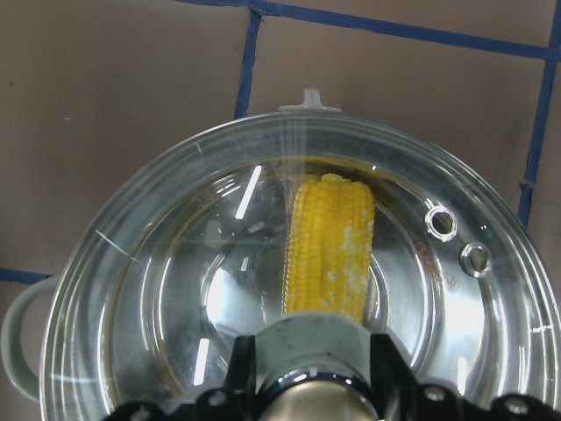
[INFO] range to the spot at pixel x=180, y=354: 9.9 in.
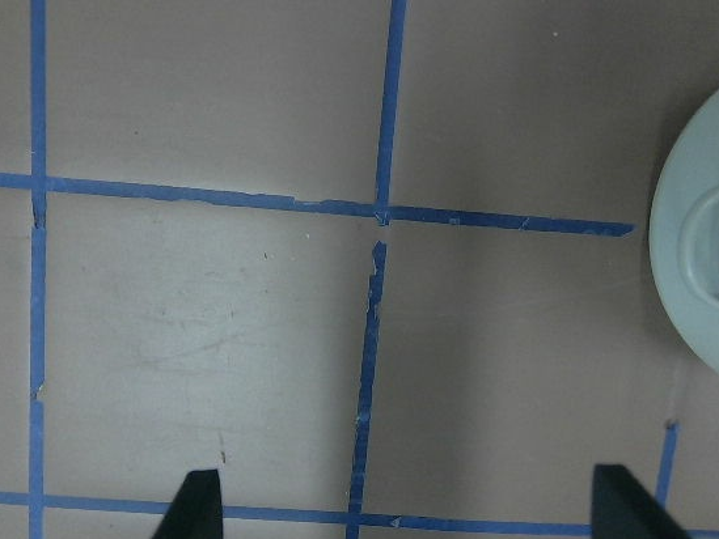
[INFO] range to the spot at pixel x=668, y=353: 18.1 in.
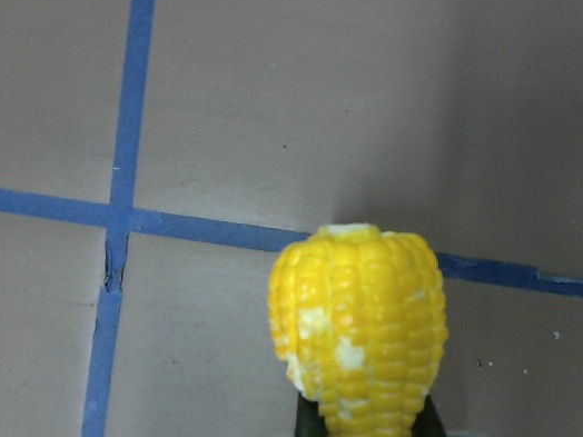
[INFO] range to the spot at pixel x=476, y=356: 8.3 in.
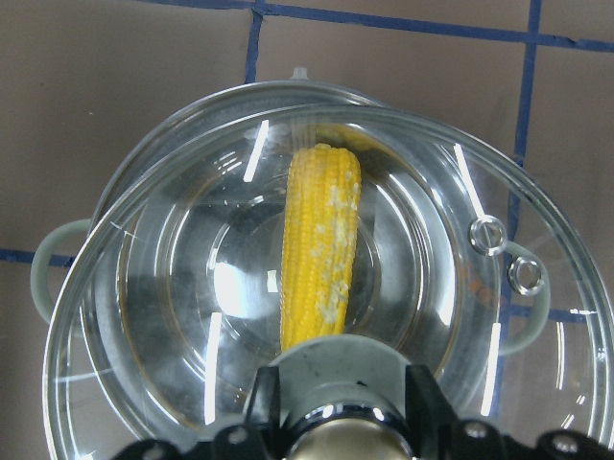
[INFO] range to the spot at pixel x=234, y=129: 8.0 in.
